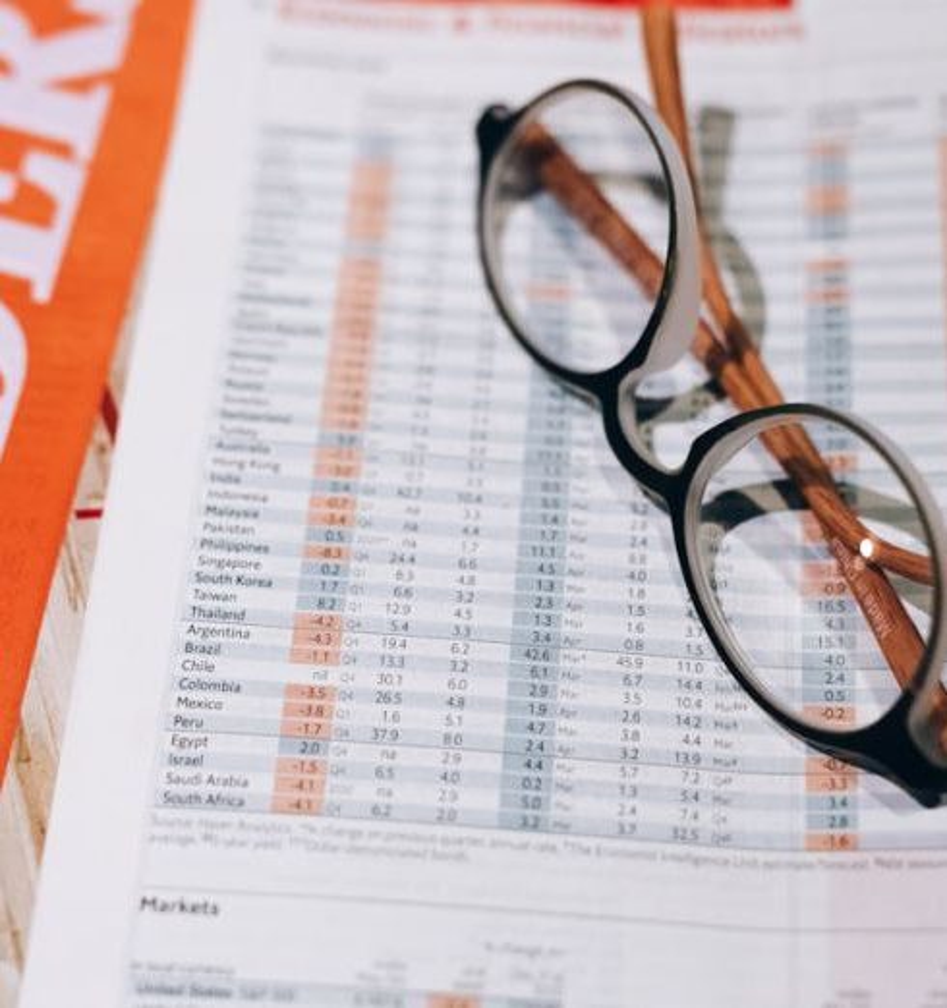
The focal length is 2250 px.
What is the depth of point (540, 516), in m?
0.314
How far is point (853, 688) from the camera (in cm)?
29.8
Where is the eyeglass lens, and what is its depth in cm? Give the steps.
Location: (818, 572)
Edge pixels: (775, 421), (860, 727)
Size in the image = √((860 − 775)² + (727 − 421)²) = 318 px
Actual size ≈ 4.3 cm
Distance from the camera = focal length × actual size ÷ size in the image = 2250 × 4.3 ÷ 318 = 30.4 cm
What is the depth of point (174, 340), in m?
0.326
